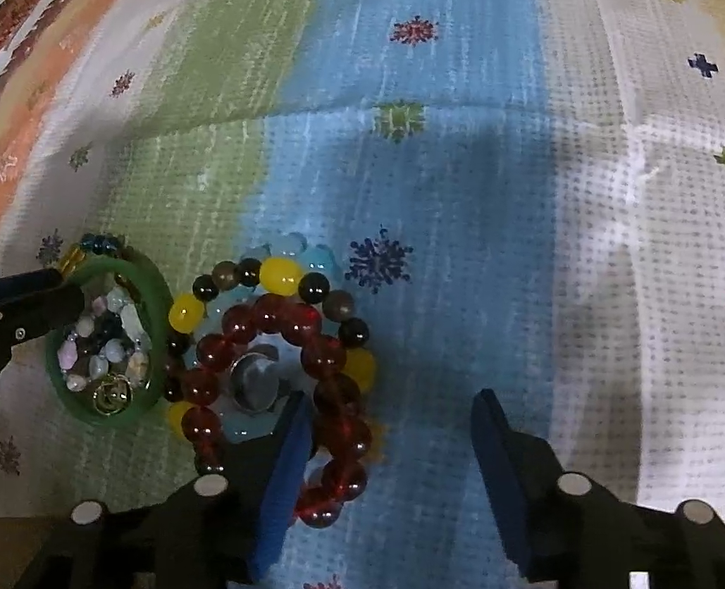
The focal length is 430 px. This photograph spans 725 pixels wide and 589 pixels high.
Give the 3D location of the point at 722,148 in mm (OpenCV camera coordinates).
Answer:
(147, -62, 125)

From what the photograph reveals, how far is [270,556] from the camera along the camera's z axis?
6.9 cm

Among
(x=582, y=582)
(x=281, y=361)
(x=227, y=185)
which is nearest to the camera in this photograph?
(x=582, y=582)

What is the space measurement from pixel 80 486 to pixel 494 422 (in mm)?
179

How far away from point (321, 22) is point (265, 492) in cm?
21.2

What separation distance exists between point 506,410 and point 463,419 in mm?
13

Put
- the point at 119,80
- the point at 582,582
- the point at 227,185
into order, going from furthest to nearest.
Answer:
the point at 119,80, the point at 227,185, the point at 582,582

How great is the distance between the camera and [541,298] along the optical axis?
0.421 feet

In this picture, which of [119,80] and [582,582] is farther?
[119,80]

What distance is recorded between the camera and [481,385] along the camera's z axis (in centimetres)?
12.5

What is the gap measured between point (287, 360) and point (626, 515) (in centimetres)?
11.2

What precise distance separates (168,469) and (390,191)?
0.134 m

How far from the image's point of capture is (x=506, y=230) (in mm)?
137

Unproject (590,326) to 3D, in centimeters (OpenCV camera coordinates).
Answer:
(7.1, 1.0, 12.2)

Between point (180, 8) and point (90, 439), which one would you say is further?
point (180, 8)

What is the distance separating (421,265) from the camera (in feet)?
0.463

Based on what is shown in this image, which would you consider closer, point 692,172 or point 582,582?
point 582,582

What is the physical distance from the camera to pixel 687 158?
0.419 ft

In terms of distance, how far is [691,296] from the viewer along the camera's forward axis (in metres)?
0.115

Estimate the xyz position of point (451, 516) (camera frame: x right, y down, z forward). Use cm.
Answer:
(2.5, 6.5, 11.4)

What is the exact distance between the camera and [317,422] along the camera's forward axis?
0.410 ft

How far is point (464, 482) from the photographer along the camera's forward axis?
116 mm

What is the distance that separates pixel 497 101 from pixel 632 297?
0.298 feet
